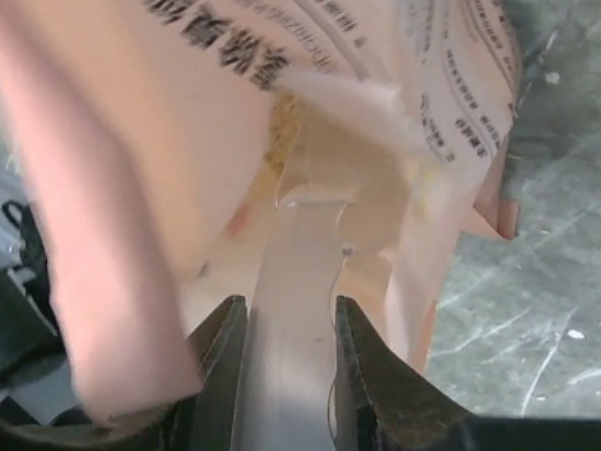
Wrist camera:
(1) Check if the spot at pixel (34, 258) is closer to camera than the spot at pixel (570, 163).
Solution: No.
(2) How far off is the spot at pixel (548, 340) from the spot at pixel (550, 382)?
Solution: 1.1 inches.
(3) How far back from the lens is the spot at pixel (548, 340)?
Solution: 13.1 inches.
(4) Looking at this photo, what's the depth of the spot at pixel (550, 382)?
Solution: 13.4 inches.
(5) Estimate the camera's range to the spot at pixel (588, 346).
Solution: 12.6 inches.
(6) From this vantage point, how far off is the spot at pixel (523, 17)?
Solution: 11.2 inches.
